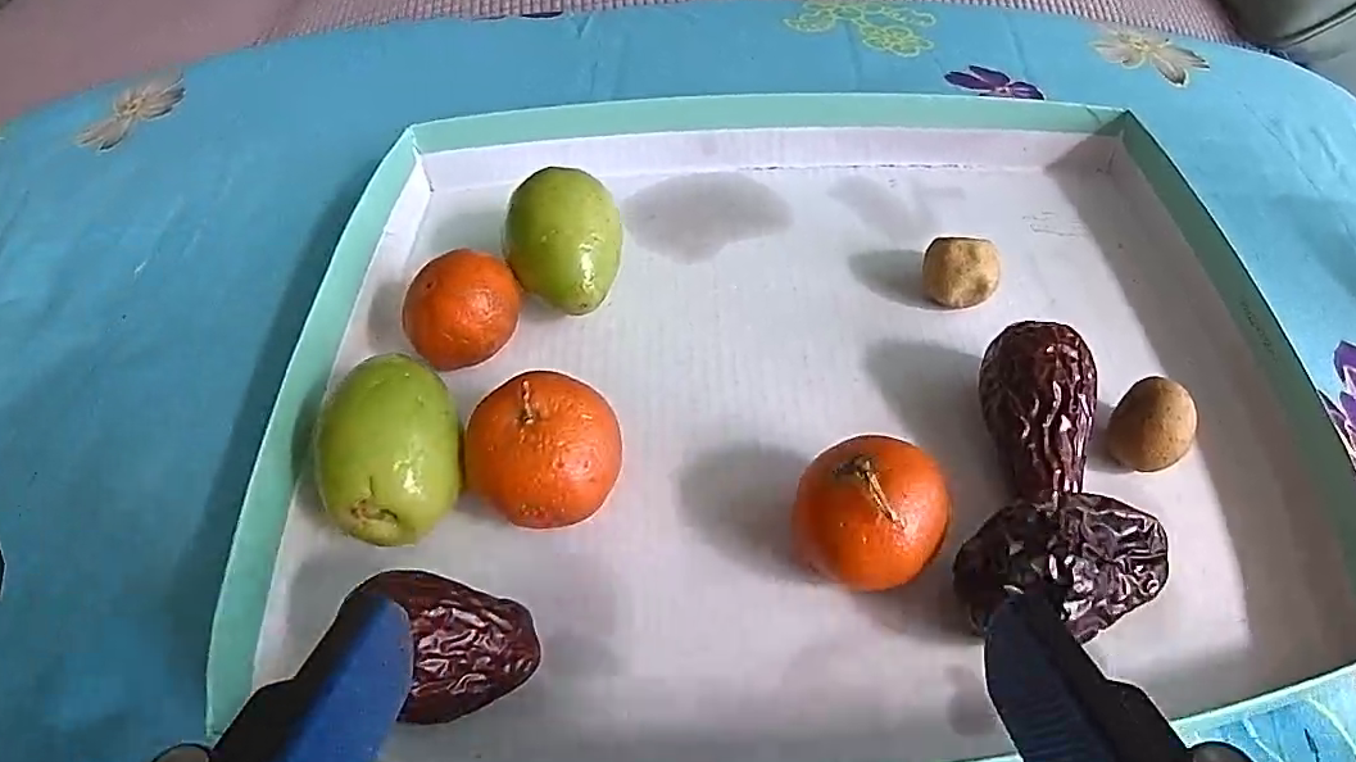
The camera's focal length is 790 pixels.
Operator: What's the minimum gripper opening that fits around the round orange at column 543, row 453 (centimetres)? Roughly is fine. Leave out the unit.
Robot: 4
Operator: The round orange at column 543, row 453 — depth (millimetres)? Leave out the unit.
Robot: 178
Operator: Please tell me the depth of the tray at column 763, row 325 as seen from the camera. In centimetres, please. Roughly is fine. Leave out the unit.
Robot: 24
